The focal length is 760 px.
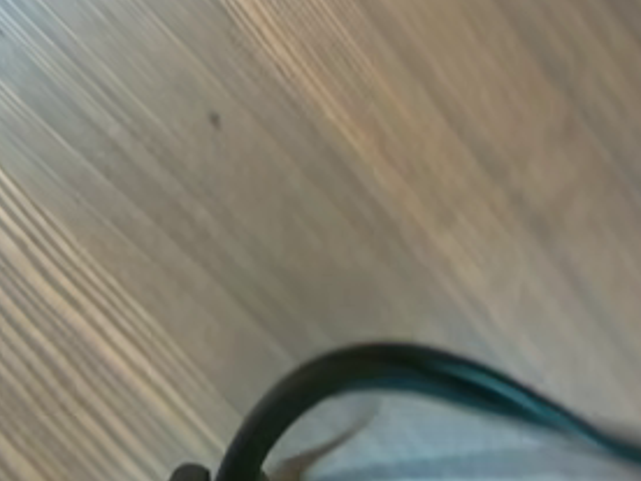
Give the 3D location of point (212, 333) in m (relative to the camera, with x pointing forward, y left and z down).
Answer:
(0.359, 0.053, 0.045)

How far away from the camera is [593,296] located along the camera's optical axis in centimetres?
41.5

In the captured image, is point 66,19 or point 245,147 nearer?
point 66,19

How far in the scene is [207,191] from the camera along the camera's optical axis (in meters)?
0.345

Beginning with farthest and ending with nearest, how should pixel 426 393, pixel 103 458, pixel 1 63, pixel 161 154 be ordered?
pixel 426 393, pixel 103 458, pixel 161 154, pixel 1 63

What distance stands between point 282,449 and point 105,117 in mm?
185

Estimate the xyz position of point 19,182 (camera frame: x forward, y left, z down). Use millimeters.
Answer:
(319, 133, -26)

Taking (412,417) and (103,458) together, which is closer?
(103,458)

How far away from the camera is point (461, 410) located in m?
0.405

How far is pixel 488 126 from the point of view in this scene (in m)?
0.378

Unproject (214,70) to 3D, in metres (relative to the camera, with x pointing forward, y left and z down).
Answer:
(0.334, 0.048, -0.076)

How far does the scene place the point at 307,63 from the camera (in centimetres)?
34.5

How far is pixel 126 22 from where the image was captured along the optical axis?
319 mm

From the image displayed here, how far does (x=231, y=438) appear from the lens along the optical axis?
37.4 cm

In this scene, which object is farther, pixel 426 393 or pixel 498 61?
pixel 426 393

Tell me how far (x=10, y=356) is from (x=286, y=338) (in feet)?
0.431

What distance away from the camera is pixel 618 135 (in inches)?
15.69

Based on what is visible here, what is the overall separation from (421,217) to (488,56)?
0.082 meters

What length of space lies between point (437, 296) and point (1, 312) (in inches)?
8.35

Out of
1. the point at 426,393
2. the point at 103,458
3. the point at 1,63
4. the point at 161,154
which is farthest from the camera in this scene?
the point at 426,393

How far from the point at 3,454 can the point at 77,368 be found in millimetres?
56

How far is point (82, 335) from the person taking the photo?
34.2cm

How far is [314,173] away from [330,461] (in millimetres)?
149
